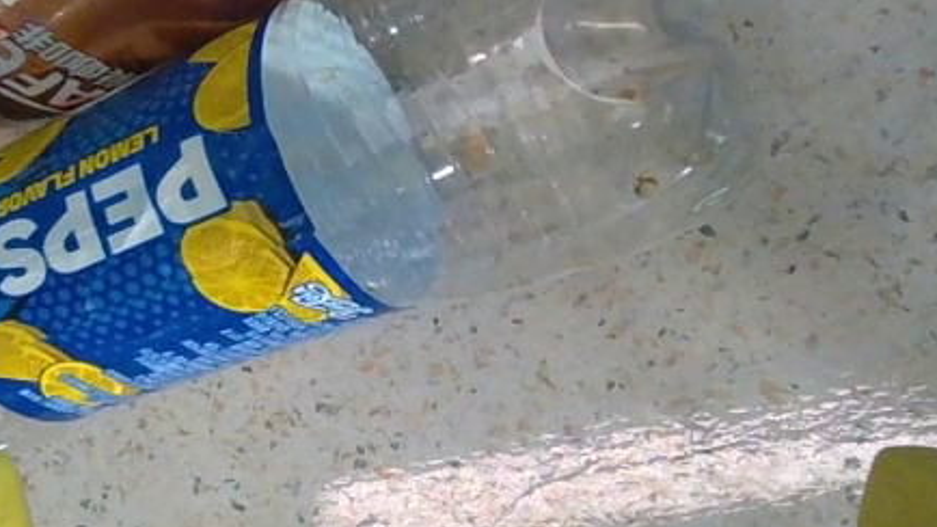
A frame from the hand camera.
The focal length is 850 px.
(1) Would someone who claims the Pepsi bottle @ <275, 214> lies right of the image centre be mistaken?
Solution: yes
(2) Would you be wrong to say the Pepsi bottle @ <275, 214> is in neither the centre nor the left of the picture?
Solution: yes
